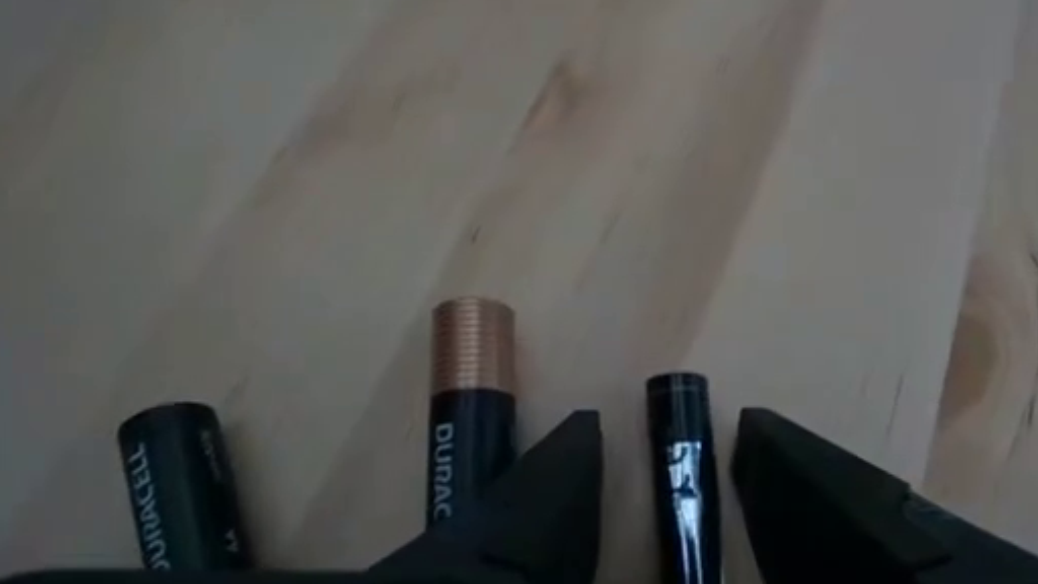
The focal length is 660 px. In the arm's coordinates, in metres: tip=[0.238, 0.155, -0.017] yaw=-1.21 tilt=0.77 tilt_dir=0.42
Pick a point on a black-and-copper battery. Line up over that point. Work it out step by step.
Black-and-copper battery: at (684, 467)
Where the gripper would land: (664, 432)
Error right in the image ≈ 0.003 m
Error up in the image ≈ -0.007 m
Image right, in the arm's axes = (cos(yaw), sin(yaw)) = (cos(-1.21), sin(-1.21)) = (0.353, -0.936)
Image up, in the arm's axes = (-sin(yaw), cos(yaw)) = (0.936, 0.353)
Move = error right × image right + error up × image up = 0.003 × (0.353, -0.936) + (-0.007) × (0.936, 0.353) = (-0.005, -0.005) m
New position = tip + move = (0.238, 0.155) + (-0.005, -0.005) = (0.233, 0.150) m
Distance to move = √((-0.005)² + (-0.005)²) = 0.007 m
Already lined up (within 0.02 m)? 0.007 < 0.02, so yes
